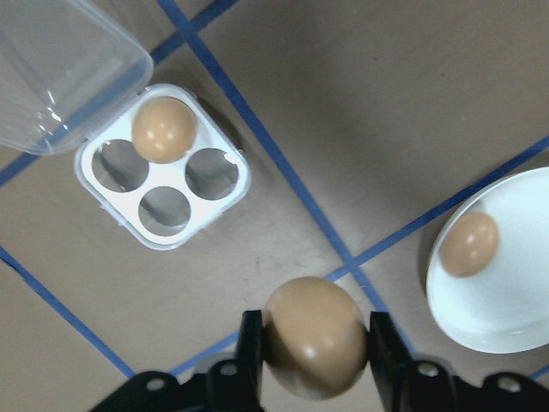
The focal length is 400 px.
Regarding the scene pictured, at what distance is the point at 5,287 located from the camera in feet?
1.139

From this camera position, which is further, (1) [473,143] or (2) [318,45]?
(1) [473,143]

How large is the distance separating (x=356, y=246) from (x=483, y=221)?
10.5 centimetres

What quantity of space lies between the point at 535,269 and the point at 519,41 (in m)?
0.204

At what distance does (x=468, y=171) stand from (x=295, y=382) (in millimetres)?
269

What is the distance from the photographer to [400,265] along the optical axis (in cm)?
36.4

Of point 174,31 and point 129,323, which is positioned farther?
point 129,323

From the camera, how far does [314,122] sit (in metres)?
0.314

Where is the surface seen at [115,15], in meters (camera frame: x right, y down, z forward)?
(-0.114, -0.133, 0.277)

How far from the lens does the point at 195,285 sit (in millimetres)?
358

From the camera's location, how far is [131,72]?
11.42 inches

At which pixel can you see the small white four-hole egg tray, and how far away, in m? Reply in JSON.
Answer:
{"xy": [164, 176], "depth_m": 0.289}

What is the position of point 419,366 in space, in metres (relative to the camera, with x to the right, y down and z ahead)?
(0.039, 0.045, 0.111)

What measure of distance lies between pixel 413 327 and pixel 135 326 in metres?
0.267

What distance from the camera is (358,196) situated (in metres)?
0.338

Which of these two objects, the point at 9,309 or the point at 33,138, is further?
the point at 9,309

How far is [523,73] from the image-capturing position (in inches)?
12.24

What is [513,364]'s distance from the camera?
416 millimetres

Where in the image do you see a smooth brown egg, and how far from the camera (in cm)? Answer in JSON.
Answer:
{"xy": [313, 336], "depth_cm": 13.5}
